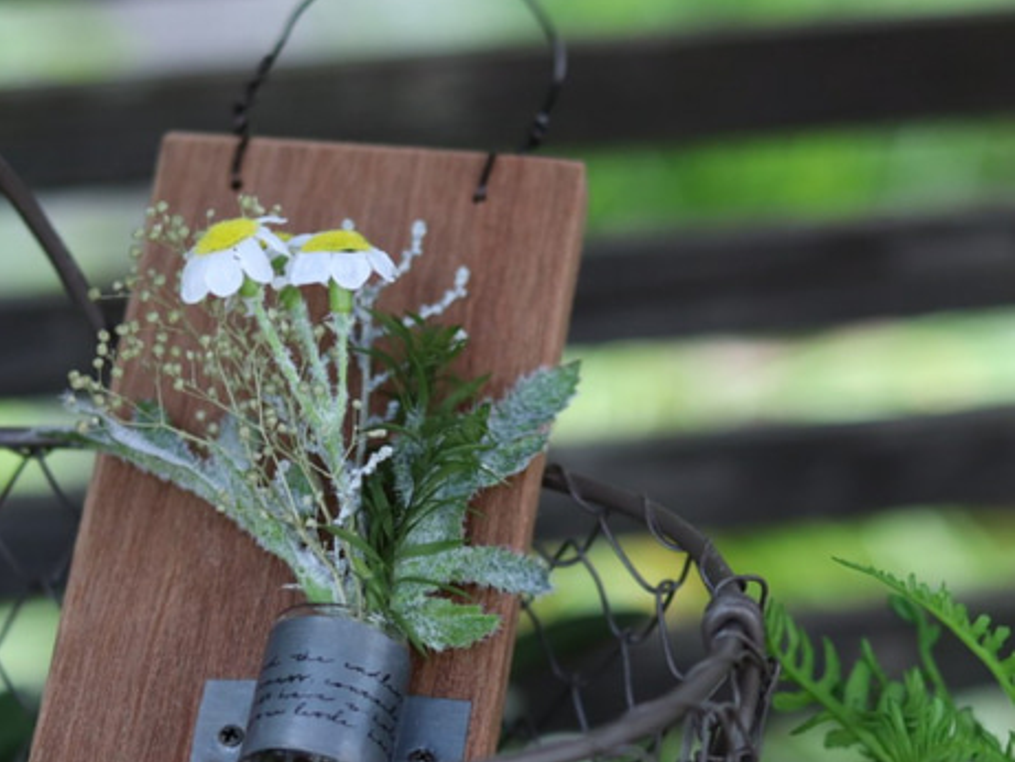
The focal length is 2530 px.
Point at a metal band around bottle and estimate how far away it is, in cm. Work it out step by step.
Location: (329, 692)
Opposite edges: (254, 699), (408, 683)
Size in pixels = √((408 − 254)² + (699 − 683)²) = 155 px
Actual size ≈ 2.7 cm
Distance from the camera = focal length × actual size ÷ size in pixels = 2530 × 2.7 ÷ 155 = 44.1 cm
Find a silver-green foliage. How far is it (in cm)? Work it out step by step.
Location: (368, 479)
Opposite edges: (78, 434), (527, 465)
Size in pixels = √((527 − 78)² + (465 − 434)²) = 450 px
Actual size ≈ 8.4 cm
Distance from the camera = focal length × actual size ÷ size in pixels = 2530 × 8.4 ÷ 450 = 47.2 cm
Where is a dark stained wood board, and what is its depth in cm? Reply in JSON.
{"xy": [153, 699], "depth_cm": 48.1}
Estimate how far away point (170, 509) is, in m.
0.503
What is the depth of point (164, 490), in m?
0.506
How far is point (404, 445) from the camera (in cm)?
47.5
